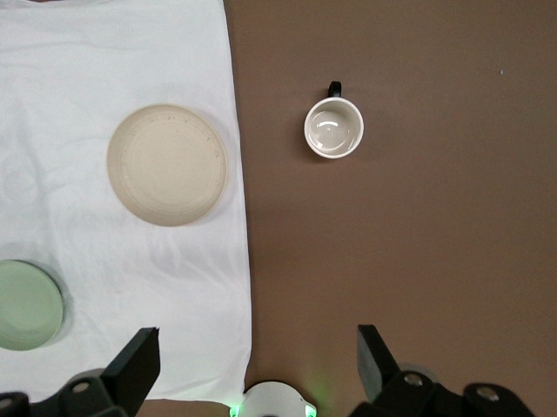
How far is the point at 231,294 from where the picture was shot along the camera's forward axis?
26.68 inches

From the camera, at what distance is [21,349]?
0.69 meters

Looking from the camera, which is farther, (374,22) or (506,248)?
(506,248)

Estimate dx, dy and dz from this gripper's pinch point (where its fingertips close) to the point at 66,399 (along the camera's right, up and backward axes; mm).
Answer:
(-52, 4, 66)

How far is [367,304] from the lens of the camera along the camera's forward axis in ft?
2.24

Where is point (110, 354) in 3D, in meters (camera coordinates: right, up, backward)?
(-0.363, -0.309, -0.710)

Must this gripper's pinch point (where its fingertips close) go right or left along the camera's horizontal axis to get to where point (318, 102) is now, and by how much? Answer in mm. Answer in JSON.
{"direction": "right", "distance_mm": 75}

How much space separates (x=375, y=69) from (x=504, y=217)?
0.37 metres

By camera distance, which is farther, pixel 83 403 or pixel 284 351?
pixel 284 351

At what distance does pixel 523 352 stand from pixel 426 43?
64.5cm

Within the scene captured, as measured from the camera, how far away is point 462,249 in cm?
65.4

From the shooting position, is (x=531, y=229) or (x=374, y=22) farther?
(x=531, y=229)

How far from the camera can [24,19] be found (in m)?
0.60

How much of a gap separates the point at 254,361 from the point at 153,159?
1.526 ft

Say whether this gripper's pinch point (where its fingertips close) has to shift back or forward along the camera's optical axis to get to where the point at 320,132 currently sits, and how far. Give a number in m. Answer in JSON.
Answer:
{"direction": "forward", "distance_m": 0.457}

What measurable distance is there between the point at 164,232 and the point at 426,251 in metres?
0.52

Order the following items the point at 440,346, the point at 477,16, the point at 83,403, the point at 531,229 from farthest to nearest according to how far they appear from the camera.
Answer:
1. the point at 440,346
2. the point at 531,229
3. the point at 477,16
4. the point at 83,403

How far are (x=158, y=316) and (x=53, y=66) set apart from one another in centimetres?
51.7

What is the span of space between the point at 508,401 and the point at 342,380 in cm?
70.1

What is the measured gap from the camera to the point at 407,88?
1.980ft

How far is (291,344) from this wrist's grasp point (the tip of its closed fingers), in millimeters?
586

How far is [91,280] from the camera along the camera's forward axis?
2.238 feet

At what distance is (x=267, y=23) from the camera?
0.59 m

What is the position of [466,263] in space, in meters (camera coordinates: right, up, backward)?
(0.365, -0.106, -0.659)

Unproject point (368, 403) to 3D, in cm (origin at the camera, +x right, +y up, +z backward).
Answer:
(2.3, -5.0, -8.6)

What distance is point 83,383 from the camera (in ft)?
0.34

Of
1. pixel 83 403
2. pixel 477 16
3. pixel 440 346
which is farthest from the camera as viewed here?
pixel 440 346
